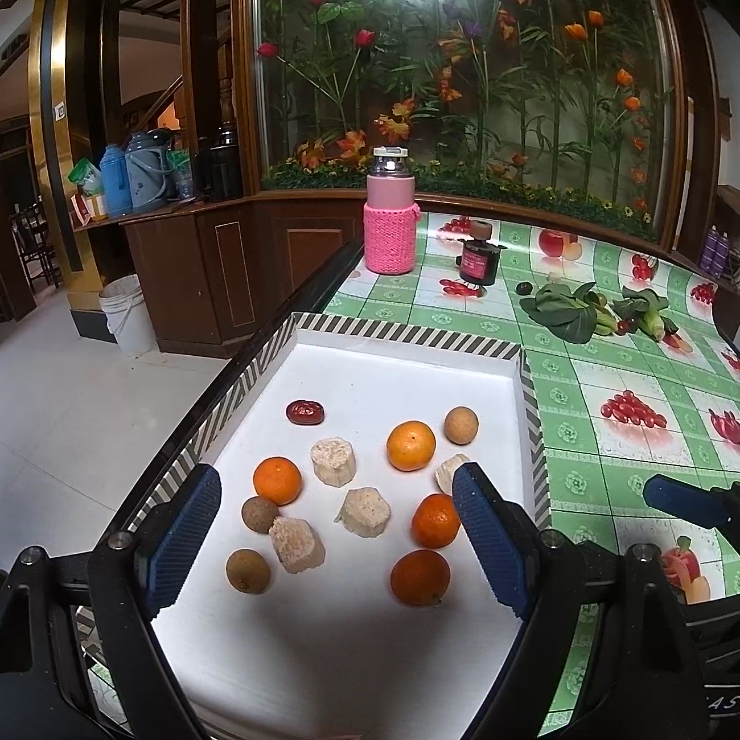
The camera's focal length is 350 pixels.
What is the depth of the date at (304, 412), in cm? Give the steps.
Real span ≈ 2.9 cm
Edge pixels: (286, 412), (324, 412)
Apparent span = 324 - 286 = 38 px
Distance = focal length × real span / apparent span = 350 × 2.9 / 38 = 26.7 cm
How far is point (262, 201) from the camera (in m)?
1.278
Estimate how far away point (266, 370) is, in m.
0.301
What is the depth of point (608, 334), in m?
0.373
